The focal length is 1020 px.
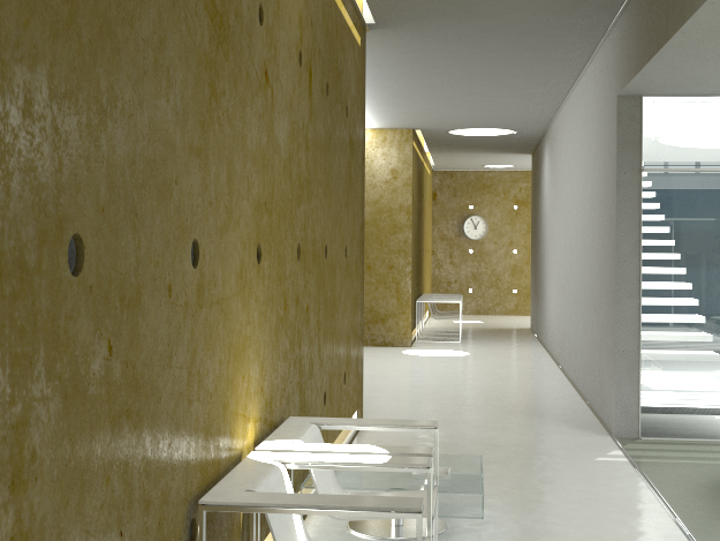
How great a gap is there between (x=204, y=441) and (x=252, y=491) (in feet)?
0.78

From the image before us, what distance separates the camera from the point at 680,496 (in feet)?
20.3

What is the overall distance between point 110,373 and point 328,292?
12.8 feet

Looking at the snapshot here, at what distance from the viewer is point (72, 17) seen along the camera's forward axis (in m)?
2.25

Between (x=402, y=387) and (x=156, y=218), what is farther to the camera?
(x=402, y=387)

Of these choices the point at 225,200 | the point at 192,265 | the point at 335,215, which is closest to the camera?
the point at 192,265

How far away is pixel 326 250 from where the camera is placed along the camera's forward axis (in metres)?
6.33

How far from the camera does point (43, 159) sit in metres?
2.12

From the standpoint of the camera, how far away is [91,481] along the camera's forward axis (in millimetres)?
2419

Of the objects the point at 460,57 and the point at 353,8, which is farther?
the point at 460,57

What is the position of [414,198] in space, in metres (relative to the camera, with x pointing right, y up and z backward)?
(0.84, 1.12, -15.92)

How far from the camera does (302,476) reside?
548 cm

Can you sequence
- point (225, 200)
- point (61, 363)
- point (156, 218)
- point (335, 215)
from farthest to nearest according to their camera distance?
point (335, 215) → point (225, 200) → point (156, 218) → point (61, 363)

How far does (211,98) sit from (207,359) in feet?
2.91

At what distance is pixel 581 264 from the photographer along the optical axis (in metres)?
10.6

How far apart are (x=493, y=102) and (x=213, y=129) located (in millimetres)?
9456

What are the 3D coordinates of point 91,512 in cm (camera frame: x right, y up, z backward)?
(-63, -57, -242)

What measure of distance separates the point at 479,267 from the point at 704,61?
656 inches

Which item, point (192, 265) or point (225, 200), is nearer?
point (192, 265)

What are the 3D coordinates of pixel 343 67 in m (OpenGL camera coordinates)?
(-0.11, 1.41, -7.04)

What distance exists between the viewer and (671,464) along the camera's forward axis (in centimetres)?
710

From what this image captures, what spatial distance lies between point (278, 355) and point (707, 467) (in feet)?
12.1

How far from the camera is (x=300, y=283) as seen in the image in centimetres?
533
